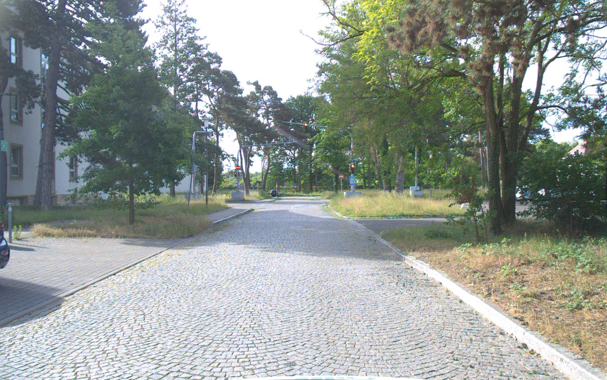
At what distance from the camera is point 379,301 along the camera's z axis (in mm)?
7113

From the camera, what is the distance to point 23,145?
3427 centimetres

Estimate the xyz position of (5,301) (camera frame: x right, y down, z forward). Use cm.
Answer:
(-454, 164, 764)

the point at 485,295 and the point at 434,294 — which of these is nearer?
the point at 485,295

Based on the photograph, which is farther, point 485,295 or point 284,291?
point 284,291

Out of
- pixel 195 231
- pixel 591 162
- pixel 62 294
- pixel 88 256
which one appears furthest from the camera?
pixel 195 231

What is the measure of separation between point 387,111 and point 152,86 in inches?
336

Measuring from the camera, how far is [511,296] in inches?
256

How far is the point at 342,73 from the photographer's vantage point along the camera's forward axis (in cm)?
1466

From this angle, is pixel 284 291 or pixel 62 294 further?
pixel 62 294

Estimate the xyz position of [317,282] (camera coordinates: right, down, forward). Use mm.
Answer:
(155, 1489, 8315)

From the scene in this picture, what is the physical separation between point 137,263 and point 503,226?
9.94 meters

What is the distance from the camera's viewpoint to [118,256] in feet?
41.7

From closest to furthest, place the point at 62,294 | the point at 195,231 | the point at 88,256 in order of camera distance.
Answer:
the point at 62,294 → the point at 88,256 → the point at 195,231

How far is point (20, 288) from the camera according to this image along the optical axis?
8531 mm

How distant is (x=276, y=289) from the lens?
25.4 ft

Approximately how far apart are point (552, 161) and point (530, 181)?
89 cm

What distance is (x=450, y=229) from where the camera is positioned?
15286 millimetres

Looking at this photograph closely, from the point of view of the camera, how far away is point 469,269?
8.31 m

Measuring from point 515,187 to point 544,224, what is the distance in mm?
1446

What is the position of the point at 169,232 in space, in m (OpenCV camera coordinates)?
(-4.76, 1.49, 17.46)

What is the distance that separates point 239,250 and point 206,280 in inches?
164

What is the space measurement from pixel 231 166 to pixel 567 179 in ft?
183
